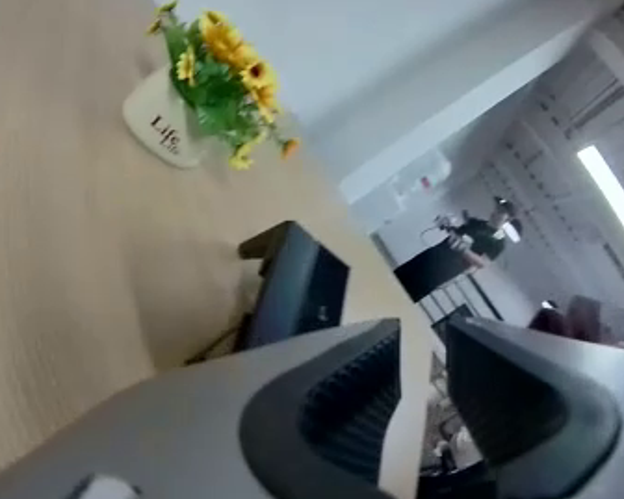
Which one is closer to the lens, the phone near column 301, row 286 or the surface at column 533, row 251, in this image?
the phone near column 301, row 286
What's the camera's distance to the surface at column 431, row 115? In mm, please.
1146 mm
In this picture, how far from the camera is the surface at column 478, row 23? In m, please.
0.897 m
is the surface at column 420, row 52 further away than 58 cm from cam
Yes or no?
yes
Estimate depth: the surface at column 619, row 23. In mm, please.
663 mm
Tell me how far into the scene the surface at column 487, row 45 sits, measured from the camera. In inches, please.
38.2 in
